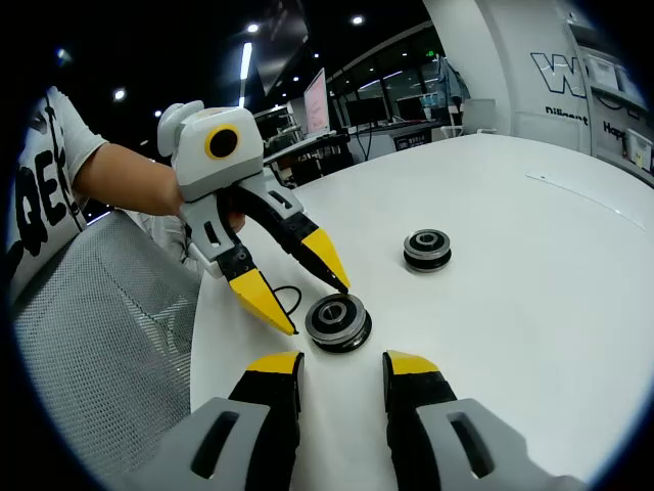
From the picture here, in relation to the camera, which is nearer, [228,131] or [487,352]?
[487,352]

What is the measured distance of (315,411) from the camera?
0.099m

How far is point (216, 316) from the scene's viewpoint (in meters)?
0.199

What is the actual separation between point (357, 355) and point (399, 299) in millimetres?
54

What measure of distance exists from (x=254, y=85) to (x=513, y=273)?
4.882m

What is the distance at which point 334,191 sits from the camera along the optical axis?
1.421ft

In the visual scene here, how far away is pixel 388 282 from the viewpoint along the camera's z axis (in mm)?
174

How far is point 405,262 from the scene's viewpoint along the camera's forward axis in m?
0.190

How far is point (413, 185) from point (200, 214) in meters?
0.326

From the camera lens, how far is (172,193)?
0.540 ft

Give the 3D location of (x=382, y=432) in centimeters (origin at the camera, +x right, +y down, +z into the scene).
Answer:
(2.3, 9.1, 7.9)

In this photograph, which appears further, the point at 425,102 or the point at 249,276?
the point at 425,102

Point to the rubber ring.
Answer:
[314,323]

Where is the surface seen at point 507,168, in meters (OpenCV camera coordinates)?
(0.355, -0.174, 0.322)

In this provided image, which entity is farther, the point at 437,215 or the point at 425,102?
the point at 425,102

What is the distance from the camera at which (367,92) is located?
3.627 metres

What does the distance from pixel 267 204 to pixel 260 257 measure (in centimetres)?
13.9

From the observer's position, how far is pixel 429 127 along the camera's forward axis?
1.817 m
